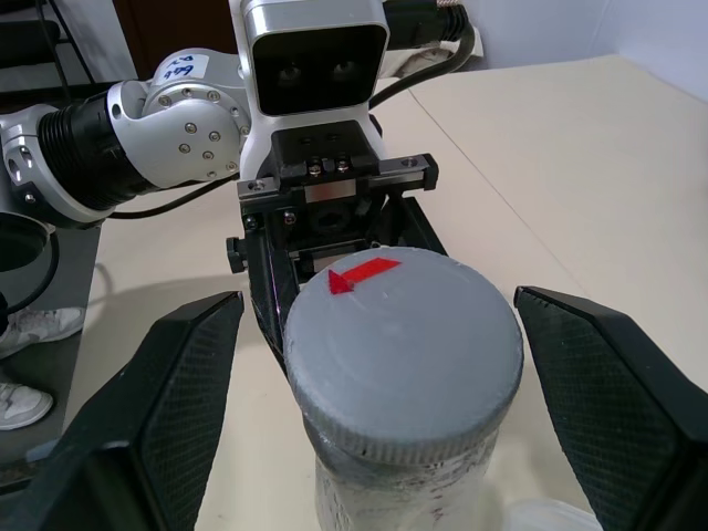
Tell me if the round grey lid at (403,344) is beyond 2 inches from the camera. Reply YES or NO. YES
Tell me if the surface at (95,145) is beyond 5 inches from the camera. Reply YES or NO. YES
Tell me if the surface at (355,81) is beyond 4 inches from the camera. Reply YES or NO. YES
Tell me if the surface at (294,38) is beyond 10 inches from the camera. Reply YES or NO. NO
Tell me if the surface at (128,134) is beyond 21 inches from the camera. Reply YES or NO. NO
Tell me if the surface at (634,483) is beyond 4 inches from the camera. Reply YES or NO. NO
